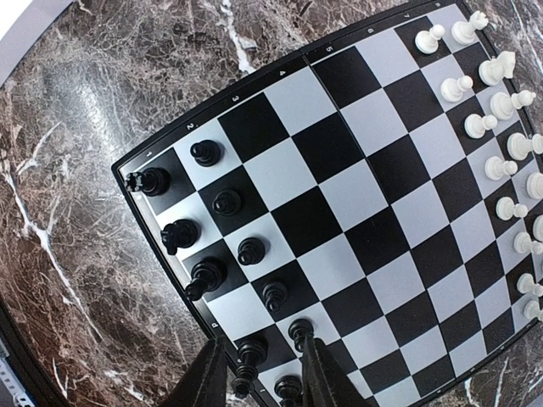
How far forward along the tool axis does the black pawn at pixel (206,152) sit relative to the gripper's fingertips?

8.7 cm.

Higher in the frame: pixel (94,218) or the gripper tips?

Pixel (94,218) is higher in the frame.

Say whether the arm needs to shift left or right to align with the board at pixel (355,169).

right

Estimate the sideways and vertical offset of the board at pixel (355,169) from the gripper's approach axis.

Move the gripper 5.2 cm to the right and 3.6 cm up.

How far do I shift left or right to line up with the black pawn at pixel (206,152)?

Roughly 3.1 cm to the left.

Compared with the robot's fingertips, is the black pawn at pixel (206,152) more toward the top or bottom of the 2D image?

The black pawn at pixel (206,152) is nearer the top of the 2D image than the robot's fingertips.

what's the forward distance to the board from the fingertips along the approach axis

Approx. 9.2 cm.

